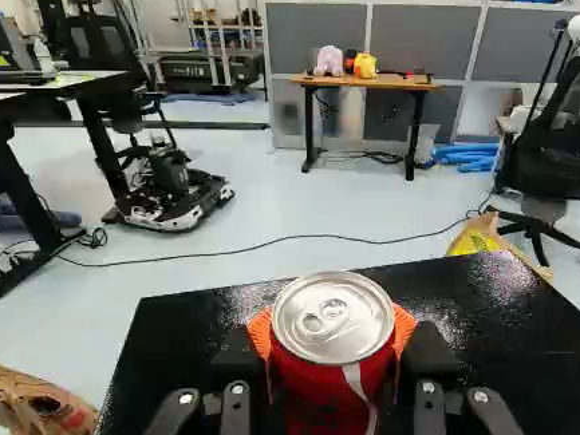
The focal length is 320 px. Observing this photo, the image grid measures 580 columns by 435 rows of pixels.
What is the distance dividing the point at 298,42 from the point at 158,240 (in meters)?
1.915

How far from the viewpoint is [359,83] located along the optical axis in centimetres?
226.4

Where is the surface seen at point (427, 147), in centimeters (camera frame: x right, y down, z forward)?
(117.7, -58.8, 267.6)

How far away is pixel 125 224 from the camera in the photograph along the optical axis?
2.114 meters

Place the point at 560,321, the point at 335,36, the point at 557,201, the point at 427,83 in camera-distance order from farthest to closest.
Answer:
the point at 335,36, the point at 427,83, the point at 557,201, the point at 560,321

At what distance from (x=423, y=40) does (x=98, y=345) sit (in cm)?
289.7

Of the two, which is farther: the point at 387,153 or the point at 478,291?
the point at 387,153

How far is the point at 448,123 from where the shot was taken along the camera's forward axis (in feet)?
9.250

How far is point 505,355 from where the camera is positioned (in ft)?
0.853

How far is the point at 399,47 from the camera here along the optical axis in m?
2.614

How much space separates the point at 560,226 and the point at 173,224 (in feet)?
7.844

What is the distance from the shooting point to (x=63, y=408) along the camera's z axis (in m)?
0.762

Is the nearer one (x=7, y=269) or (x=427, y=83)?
(x=7, y=269)

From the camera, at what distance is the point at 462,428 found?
0.099 m

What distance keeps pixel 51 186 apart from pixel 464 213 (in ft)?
10.035

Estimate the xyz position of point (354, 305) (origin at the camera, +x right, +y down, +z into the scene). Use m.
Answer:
(0.030, 0.041, 0.141)

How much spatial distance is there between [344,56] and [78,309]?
248.6 cm

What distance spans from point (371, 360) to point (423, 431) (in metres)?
0.032

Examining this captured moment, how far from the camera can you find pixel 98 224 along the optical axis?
2.147 meters

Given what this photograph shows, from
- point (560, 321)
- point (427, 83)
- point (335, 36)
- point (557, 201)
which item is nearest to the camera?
point (560, 321)

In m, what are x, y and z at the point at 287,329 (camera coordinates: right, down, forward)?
(-0.001, 0.049, 0.133)

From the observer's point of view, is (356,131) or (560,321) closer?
(560,321)

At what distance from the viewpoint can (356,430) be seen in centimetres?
14.5
